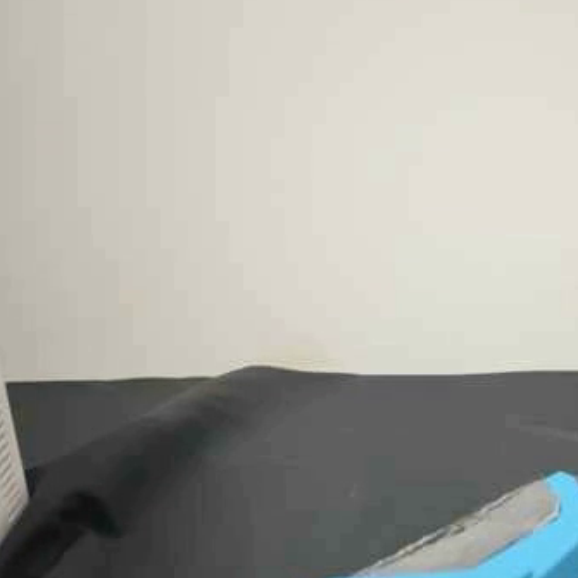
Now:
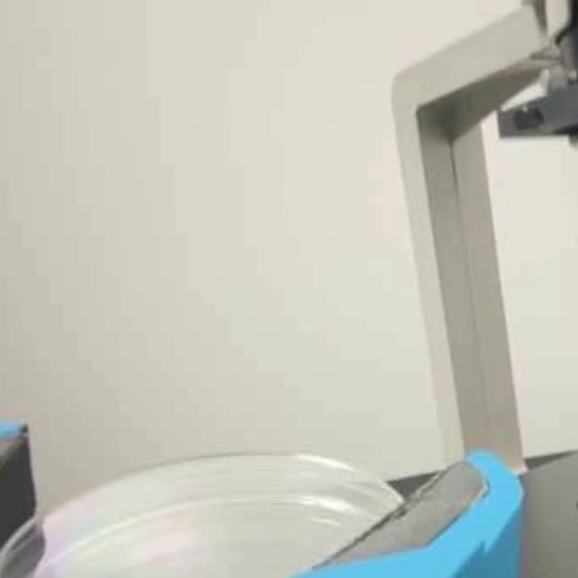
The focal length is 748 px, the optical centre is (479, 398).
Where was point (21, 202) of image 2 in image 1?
[121, 24]
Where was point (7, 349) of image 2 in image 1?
[96, 188]
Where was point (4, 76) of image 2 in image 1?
out of view
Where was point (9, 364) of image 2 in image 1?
[96, 205]
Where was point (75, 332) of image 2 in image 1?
[166, 178]
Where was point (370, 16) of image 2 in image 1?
out of view
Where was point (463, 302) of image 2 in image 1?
out of view
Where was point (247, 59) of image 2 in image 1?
out of view
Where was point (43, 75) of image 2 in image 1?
out of view
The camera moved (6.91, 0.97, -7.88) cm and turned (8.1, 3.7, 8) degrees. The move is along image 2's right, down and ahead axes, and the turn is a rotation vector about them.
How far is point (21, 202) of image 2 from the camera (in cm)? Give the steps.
Match in image 1: (121, 24)
Lens distortion: too large to triangulate
Depth by eye ≈ 102.2 cm
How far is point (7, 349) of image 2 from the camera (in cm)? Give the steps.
Match in image 1: (96, 188)
Lens distortion: too large to triangulate
Depth by eye ≈ 108.7 cm
